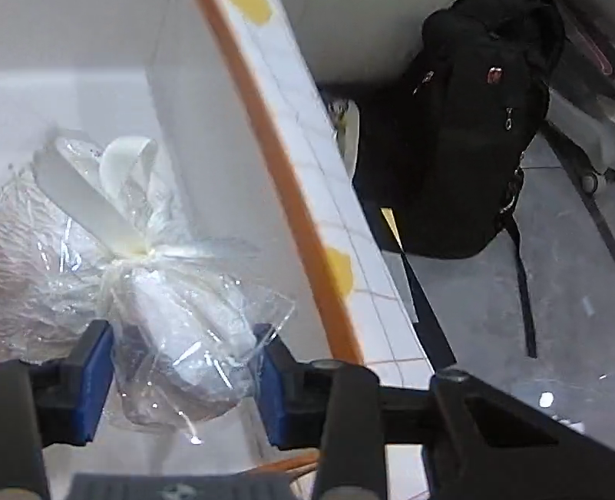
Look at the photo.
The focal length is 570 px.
(1) How far off is pixel (262, 172) from whoever took this picture (inches)? Return JSON.
Solution: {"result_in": 9.9}
(2) how far away is pixel (577, 41) from pixel (519, 436)
Use inches. Return JSON.
Solution: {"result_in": 71.9}
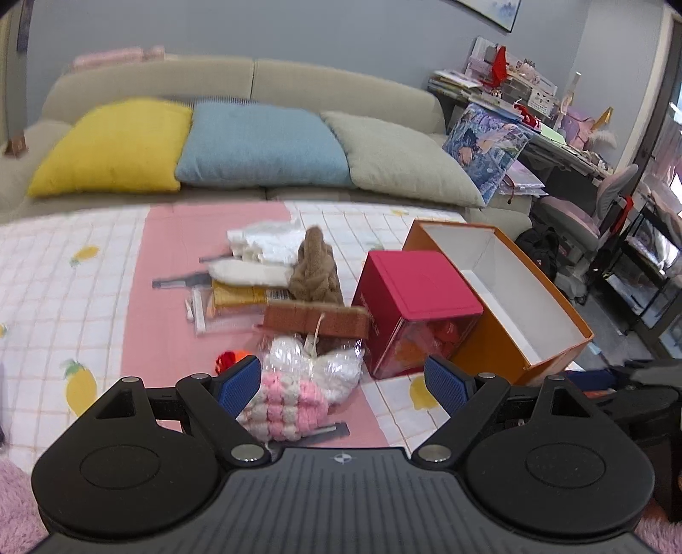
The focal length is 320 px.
(3) How far off is pixel (450, 282) from whoever took this picture (inches)? Return JSON.
Solution: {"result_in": 14.8}
(4) how far away is pixel (271, 92) from pixel (154, 257)
Use inches. Return JSON.
Solution: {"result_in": 39.2}
